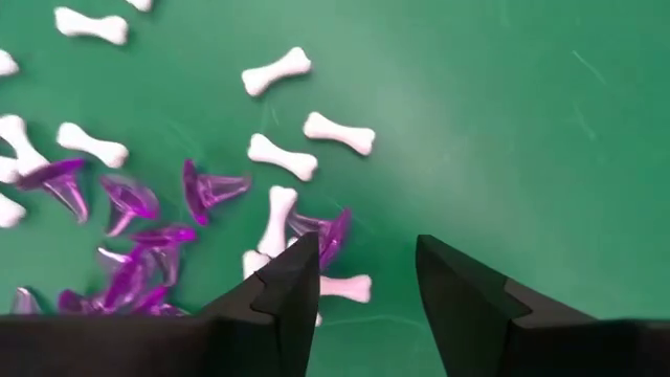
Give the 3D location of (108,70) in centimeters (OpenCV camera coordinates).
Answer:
(-8.7, -4.5, 12.8)

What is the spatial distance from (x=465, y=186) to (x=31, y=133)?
0.535 ft

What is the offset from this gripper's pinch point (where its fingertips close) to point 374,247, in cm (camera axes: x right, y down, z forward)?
(0.2, 0.2, 1.2)

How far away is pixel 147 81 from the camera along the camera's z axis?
0.127 meters

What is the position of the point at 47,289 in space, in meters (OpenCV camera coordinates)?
(-0.108, 0.037, 0.125)

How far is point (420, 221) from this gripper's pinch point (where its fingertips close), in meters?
0.023

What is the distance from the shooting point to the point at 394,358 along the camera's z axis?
0.390ft

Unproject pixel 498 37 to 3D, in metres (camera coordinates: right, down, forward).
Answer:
(0.058, -0.055, 0.122)

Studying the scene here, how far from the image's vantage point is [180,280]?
0.123 meters

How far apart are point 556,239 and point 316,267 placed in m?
0.087

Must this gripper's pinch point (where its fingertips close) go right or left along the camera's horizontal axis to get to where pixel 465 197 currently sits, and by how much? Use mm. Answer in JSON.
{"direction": "right", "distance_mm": 34}

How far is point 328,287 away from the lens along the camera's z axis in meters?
0.119

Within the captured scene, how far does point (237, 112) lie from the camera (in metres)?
0.125

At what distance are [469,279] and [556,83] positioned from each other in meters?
0.090

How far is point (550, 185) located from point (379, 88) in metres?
0.070

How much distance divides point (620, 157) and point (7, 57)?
0.751 feet

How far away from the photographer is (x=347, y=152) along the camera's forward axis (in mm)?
123

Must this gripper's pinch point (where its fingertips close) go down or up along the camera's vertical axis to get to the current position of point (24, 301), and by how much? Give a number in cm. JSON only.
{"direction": "down", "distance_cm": 2.3}

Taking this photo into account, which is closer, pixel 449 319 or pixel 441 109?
pixel 449 319

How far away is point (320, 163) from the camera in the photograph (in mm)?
123

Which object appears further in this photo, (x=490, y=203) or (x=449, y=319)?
(x=490, y=203)

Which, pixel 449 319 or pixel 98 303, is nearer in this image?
pixel 449 319

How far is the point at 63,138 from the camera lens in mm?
126

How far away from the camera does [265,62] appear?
4.93 inches
